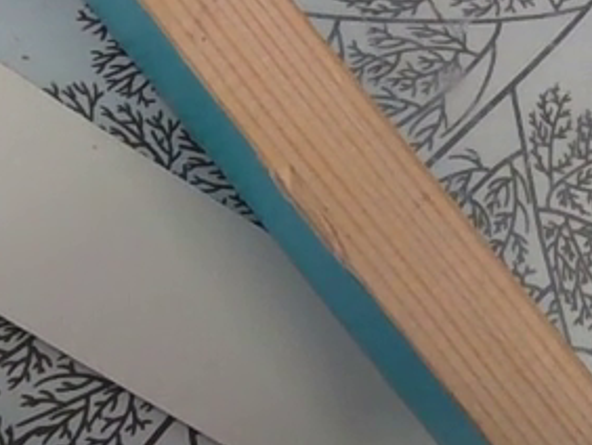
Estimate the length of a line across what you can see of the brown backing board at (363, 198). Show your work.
Real size ≈ 1.5 cm
Endpoints: (318, 234), (415, 157)
Apparent size = √((415 − 318)² + (234 − 157)²) = 124 px
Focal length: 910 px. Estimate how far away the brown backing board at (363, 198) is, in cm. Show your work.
Depth = focal length × real size / apparent size = 910 × 1.5 / 124 = 11.0 cm
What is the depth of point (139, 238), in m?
0.110
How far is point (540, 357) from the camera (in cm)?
11.0
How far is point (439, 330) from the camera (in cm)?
10.7
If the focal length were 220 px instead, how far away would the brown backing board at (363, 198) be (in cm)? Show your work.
Depth = focal length × real size / apparent size = 220 × 1.5 / 124 = 2.7 cm
